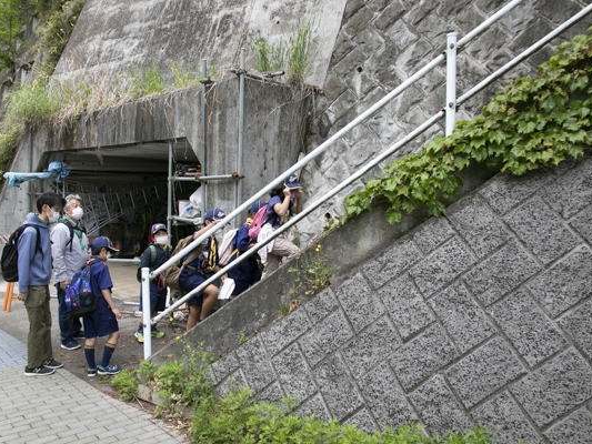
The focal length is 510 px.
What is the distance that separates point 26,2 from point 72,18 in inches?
170

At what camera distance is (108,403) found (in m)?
4.61

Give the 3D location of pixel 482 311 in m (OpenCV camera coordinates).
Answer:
(1.17, 0.56, 3.21)

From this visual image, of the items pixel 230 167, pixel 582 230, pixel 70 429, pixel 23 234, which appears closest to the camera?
pixel 582 230

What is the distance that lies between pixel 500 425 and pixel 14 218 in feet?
35.9

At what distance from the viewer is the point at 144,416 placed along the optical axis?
4.31 m

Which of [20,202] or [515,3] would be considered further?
[20,202]

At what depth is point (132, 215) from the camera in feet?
43.6

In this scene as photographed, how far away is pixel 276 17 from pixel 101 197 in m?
6.65

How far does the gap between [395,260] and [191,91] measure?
15.5 ft

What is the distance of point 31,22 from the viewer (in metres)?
15.1

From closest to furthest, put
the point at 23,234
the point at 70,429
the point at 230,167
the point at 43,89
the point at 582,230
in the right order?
the point at 582,230 → the point at 70,429 → the point at 23,234 → the point at 230,167 → the point at 43,89

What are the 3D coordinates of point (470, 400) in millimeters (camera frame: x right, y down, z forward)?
(1067, 1092, 3134)

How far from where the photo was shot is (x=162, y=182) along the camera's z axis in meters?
13.7

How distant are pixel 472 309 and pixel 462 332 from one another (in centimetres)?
16

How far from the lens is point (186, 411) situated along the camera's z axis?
421 centimetres

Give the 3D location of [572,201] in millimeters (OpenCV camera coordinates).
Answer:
(1667, -124, 3104)

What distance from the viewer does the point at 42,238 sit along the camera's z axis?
17.8 feet

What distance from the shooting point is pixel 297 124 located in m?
7.09

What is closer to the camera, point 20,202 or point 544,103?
point 544,103

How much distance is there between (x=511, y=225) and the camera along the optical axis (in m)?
3.24

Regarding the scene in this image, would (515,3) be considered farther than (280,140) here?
No

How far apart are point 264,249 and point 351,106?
261 cm
